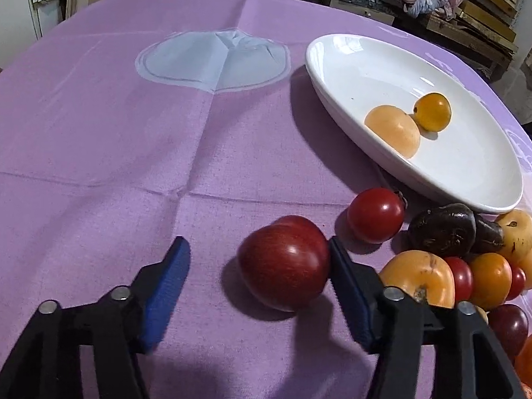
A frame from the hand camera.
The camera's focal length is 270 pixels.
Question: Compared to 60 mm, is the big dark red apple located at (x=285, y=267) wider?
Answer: No

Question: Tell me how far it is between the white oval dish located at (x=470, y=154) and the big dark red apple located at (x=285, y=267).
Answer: 0.250 m or so.

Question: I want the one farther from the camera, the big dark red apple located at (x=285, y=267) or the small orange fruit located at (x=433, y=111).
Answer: the small orange fruit

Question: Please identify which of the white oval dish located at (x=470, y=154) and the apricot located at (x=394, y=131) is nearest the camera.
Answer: Pretty sure it's the apricot.

